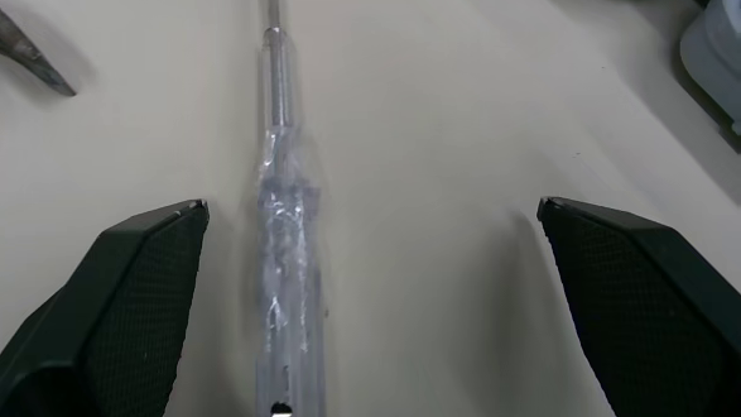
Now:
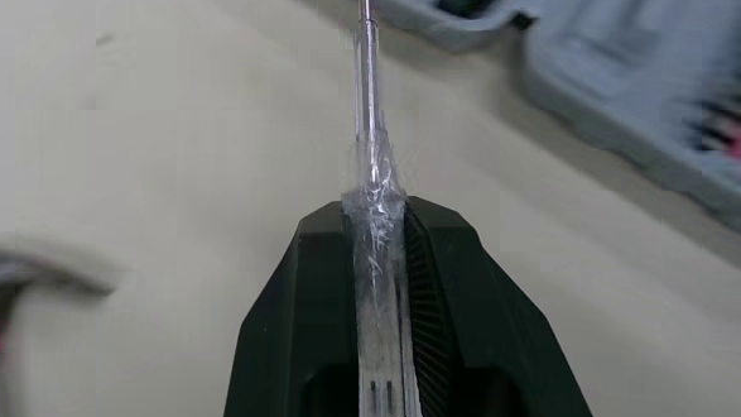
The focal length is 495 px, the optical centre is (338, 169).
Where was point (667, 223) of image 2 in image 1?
out of view
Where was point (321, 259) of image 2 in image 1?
on the gripper
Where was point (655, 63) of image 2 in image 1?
out of view
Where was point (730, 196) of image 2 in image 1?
out of view
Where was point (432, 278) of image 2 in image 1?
on the gripper
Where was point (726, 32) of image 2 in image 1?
out of view
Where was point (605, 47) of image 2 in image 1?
out of view
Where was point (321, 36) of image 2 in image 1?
out of view
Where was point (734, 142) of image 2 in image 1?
out of view
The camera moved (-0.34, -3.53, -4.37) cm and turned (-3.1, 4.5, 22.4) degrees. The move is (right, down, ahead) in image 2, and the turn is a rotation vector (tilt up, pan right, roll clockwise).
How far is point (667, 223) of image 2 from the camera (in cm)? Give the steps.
Same point in image 1: out of view, so can't triangulate
Estimated depth: about 15.0 cm
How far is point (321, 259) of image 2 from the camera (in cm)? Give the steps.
Same point in image 1: it moves with the camera, so can't triangulate
Estimated depth: about 7.4 cm
